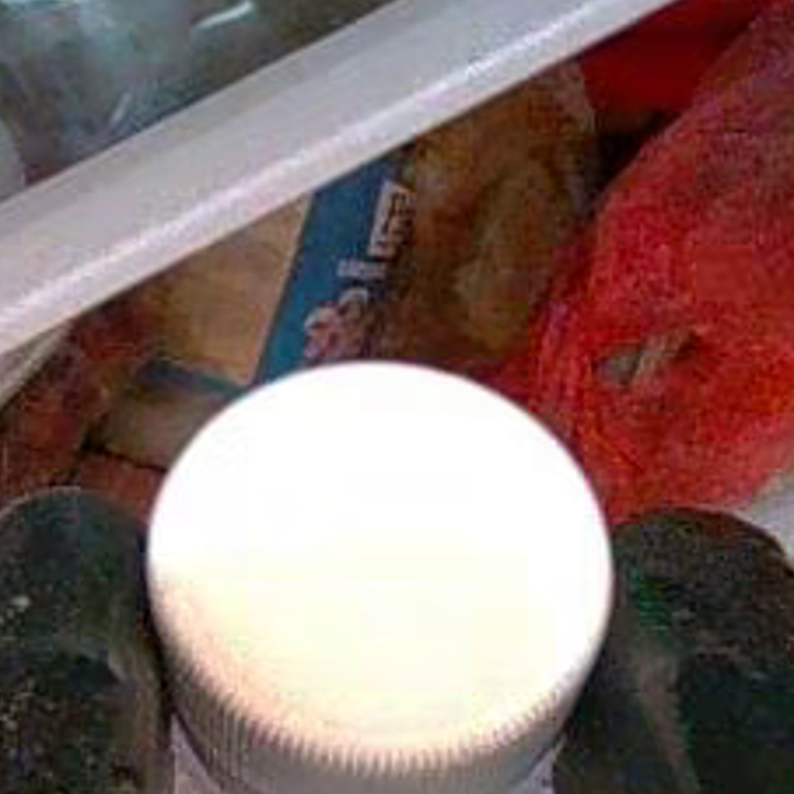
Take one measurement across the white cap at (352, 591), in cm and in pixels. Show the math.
True size: about 2.8 cm
Edges: (163, 497), (573, 702)
Apparent size = sqrt((573 - 163)^2 + (702 - 497)^2) = 458 px
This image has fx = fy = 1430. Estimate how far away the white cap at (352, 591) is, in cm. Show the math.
Distance from the camera = focal length * true size / apparent size = 1430 * 2.8 / 458 = 8.7 cm
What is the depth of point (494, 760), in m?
0.084
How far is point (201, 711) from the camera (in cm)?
8.7
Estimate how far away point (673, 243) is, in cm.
40.6
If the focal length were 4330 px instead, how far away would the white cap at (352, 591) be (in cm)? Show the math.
Distance from the camera = focal length * true size / apparent size = 4330 * 2.8 / 458 = 26.5 cm
